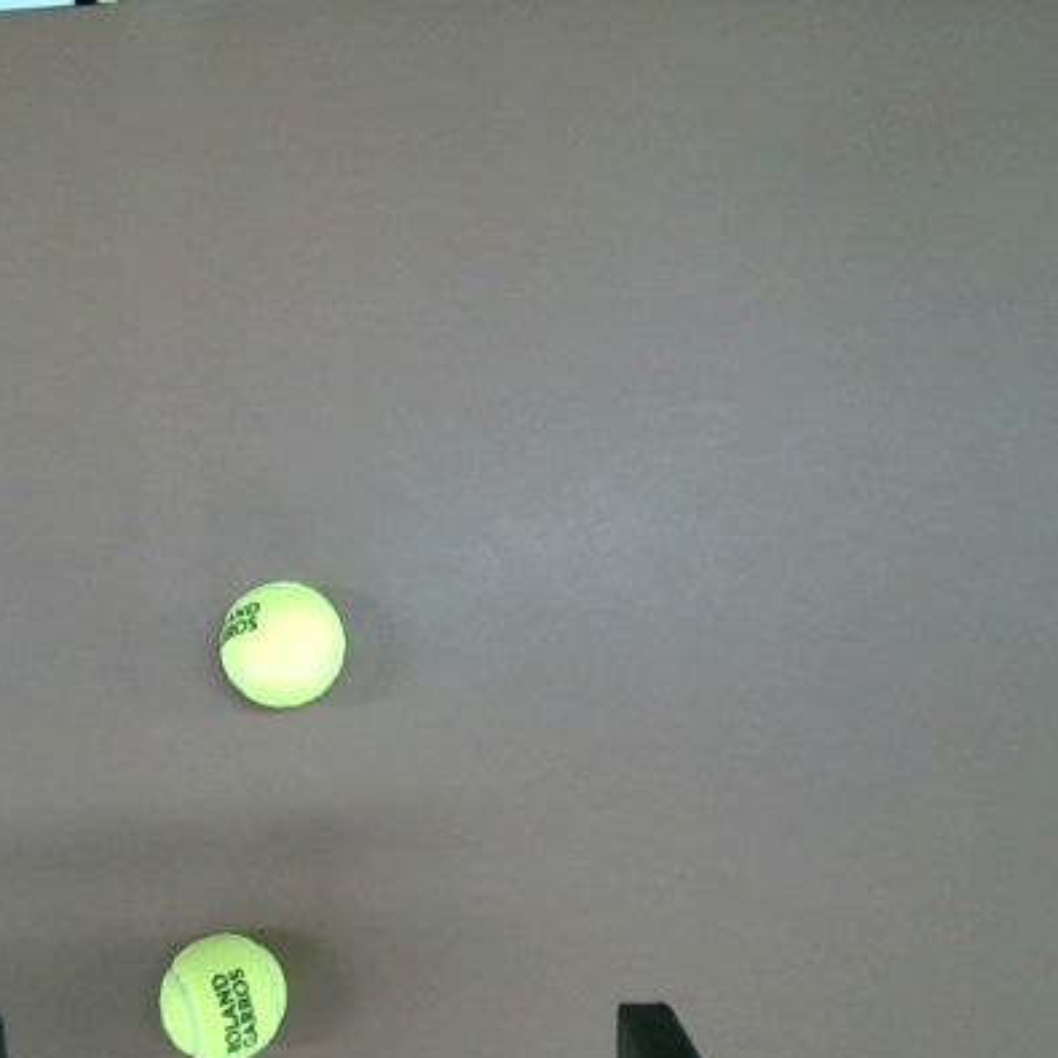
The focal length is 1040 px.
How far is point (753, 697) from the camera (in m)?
0.59
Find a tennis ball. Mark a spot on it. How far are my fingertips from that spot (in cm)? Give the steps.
Where the fingertips would meet: pixel (313, 1024), depth ≈ 16.4 cm
Tennis ball: pixel (223, 989), depth ≈ 54.1 cm
Ahead = object depth - fingertip depth = 54.1 - 16.4 = 37.7 cm
Right of the fingertips ≈ -7.2 cm
Down from the fingertips ≈ 11.9 cm
Distance = √(ahead² + right² + down²) = √(37.7² + (-7.2)² + 11.9²) = 40.2 cm
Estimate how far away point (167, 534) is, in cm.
60.3
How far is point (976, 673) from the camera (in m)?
0.59
